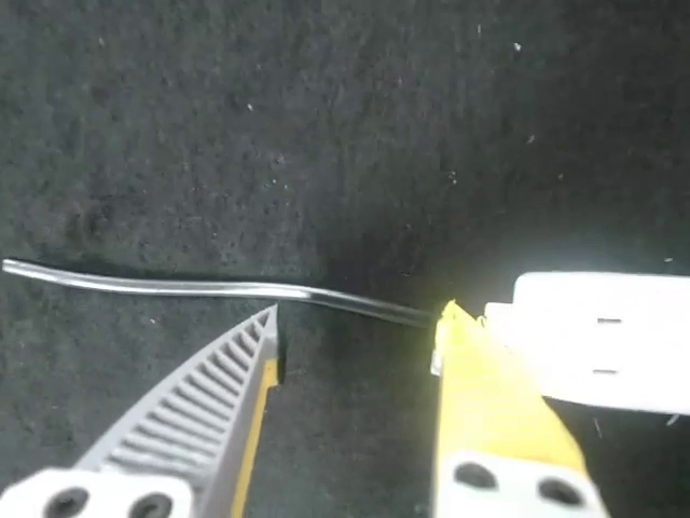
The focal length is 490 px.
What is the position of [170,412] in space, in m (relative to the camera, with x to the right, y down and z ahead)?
(-0.028, 0.028, 0.087)

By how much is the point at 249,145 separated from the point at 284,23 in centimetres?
3.3

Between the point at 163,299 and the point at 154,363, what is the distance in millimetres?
19

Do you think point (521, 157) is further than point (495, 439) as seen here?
Yes

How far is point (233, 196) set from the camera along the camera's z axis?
13.6 cm

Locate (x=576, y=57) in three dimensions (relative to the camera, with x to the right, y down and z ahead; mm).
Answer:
(62, -49, 125)

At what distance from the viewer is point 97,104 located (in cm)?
13.8

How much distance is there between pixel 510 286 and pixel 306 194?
2.36 inches

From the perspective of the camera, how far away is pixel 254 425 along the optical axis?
0.10m

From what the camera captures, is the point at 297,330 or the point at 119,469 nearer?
the point at 119,469

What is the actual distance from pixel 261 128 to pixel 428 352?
76 millimetres

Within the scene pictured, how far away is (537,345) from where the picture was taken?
0.12 meters

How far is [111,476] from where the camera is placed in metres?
0.07

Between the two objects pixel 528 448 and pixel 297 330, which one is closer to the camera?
pixel 528 448

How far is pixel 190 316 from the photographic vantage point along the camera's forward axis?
141mm

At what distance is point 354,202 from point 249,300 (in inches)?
1.59

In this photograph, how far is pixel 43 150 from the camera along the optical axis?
0.14 meters

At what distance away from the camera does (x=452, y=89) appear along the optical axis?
12.8 centimetres

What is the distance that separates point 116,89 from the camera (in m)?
0.14

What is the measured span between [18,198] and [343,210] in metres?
0.10

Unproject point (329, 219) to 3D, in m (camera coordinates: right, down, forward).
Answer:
(-0.001, -0.009, 0.134)
